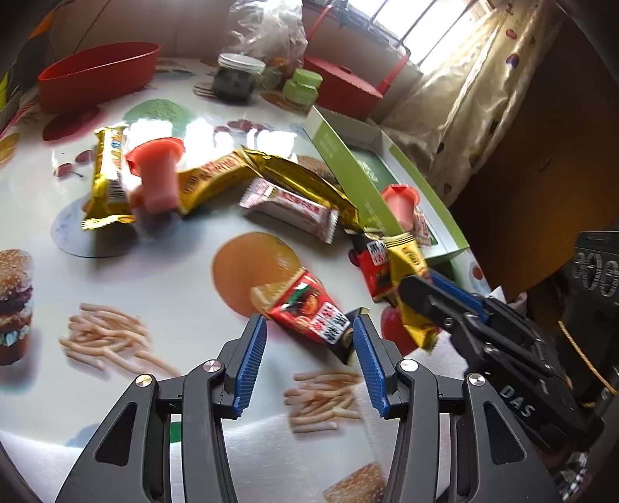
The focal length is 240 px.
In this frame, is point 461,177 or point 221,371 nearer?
point 221,371

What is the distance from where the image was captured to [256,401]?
114mm

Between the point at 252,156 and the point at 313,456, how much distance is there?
23.1cm

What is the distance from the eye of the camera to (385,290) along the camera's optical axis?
7.58 inches

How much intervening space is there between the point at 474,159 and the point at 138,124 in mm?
869

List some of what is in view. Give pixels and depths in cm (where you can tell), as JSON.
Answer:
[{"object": "dark jar", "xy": [234, 77], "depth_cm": 24.8}, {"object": "red snack packet", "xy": [309, 309], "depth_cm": 14.4}, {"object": "red bowl", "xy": [96, 73]}, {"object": "pink-white candy", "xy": [290, 209], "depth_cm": 17.7}]

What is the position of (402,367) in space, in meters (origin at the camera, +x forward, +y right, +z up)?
(0.075, 0.034, -0.039)

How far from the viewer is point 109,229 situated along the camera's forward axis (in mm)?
118

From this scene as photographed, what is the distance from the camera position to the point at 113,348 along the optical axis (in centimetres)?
9.0

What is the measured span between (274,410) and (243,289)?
7.6 centimetres

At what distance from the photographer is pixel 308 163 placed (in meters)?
0.254

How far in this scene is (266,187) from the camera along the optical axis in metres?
0.179

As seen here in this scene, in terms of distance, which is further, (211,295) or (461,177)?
(461,177)

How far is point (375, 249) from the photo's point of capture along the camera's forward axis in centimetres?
19.3

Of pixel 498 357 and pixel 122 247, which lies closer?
pixel 498 357

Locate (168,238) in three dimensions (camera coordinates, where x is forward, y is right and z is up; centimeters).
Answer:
(13.8, -9.2, 1.4)

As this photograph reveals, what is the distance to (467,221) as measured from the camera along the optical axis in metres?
0.890

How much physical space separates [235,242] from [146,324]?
0.268 ft
